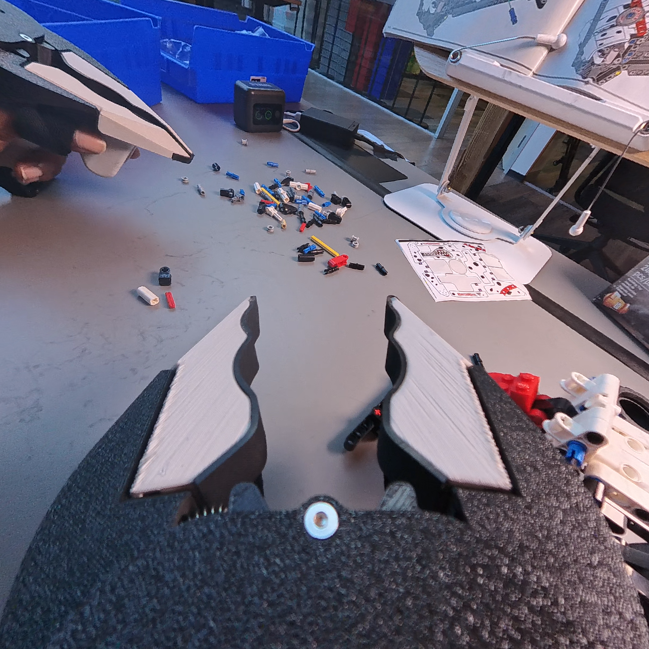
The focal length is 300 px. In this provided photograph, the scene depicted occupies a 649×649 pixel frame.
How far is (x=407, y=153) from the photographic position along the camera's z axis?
118.74 inches

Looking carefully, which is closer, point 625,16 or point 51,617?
point 51,617

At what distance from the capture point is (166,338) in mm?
207

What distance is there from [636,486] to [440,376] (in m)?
0.099

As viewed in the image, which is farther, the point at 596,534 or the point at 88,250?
the point at 88,250

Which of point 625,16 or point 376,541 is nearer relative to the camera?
point 376,541

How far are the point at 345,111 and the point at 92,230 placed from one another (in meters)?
4.095

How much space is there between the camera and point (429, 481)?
0.064 meters

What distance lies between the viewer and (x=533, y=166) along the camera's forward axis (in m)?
3.139

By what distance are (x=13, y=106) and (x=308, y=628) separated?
1.076ft

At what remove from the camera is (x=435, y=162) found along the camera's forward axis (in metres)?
3.033

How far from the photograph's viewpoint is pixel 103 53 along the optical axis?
358 millimetres

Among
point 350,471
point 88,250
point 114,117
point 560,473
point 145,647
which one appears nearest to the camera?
point 145,647

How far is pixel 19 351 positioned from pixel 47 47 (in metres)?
0.215

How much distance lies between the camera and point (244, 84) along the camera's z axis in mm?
464

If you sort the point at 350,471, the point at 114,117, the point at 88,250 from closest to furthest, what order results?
the point at 350,471, the point at 114,117, the point at 88,250

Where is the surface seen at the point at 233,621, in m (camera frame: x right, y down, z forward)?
(-0.012, 0.041, 0.040)

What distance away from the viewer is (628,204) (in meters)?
1.698

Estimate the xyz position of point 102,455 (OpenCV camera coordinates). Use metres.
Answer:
(-0.049, 0.029, 0.066)

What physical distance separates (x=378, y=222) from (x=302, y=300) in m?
0.192

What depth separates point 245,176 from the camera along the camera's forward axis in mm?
395

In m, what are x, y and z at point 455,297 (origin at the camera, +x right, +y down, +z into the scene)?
(0.138, -0.029, 0.314)

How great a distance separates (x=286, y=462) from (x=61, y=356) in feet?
0.499
